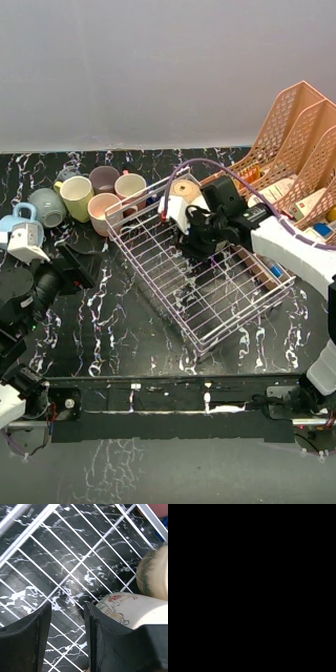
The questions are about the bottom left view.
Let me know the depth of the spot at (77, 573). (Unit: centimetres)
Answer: 26.4 cm or so.
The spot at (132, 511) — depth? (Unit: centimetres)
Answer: It's 27.3 cm away.
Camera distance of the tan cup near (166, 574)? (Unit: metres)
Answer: Its depth is about 0.169 m.
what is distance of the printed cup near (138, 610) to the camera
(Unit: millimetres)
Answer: 137 mm, roughly.
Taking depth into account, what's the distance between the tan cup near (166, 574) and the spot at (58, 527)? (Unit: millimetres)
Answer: About 191 mm apart.
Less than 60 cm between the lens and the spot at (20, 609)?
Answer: yes
